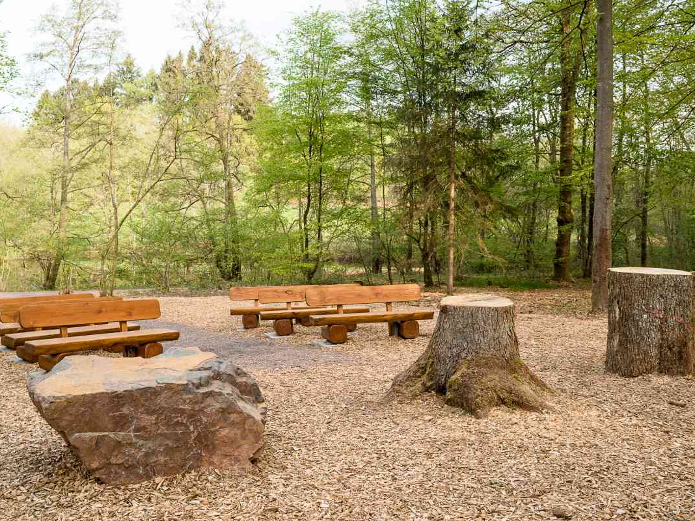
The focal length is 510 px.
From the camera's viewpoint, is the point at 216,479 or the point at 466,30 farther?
the point at 466,30

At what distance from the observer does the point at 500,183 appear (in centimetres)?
1581

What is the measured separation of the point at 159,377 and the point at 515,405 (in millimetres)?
2671

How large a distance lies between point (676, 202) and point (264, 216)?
1369 cm

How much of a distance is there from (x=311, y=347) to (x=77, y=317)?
10.1 ft

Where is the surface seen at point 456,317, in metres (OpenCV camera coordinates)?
(0.92, 0.48, 4.29)

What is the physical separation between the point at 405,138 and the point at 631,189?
36.1ft

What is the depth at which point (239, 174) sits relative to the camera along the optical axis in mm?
19791

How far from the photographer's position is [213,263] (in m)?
18.0

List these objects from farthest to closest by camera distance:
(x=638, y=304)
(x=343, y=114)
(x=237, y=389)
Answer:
(x=343, y=114)
(x=638, y=304)
(x=237, y=389)

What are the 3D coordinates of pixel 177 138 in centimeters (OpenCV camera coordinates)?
(-452, -325, 1334)

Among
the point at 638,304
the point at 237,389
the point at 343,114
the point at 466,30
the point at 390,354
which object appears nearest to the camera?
the point at 237,389

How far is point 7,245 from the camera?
17.5 metres

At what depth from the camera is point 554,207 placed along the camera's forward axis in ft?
60.0

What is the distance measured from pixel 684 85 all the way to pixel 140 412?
14394 millimetres

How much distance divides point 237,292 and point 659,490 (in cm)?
726

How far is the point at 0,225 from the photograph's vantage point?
15.9 metres

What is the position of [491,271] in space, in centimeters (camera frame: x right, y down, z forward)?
(557, 43, 1971)

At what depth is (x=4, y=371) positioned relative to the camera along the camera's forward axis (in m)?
6.02

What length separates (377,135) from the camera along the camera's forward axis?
649 inches

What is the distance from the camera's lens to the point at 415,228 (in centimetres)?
1577

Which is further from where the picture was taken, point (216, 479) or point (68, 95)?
point (68, 95)

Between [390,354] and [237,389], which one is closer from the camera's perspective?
[237,389]
